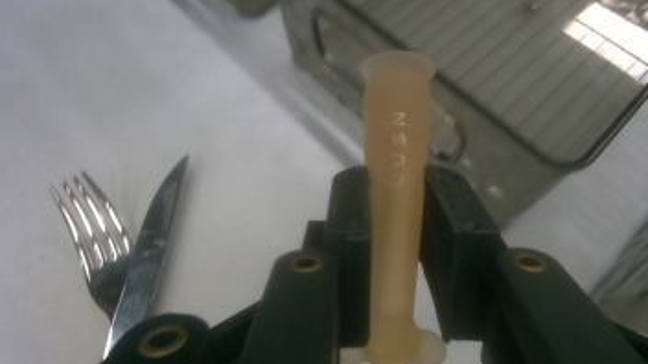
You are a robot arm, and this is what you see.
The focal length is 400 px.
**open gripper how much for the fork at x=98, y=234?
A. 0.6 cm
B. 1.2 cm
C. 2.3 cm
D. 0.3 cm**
C

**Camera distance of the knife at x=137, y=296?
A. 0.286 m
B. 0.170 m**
B

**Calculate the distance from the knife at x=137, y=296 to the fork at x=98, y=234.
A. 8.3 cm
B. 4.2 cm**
B

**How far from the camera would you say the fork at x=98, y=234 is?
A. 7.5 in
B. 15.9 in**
A

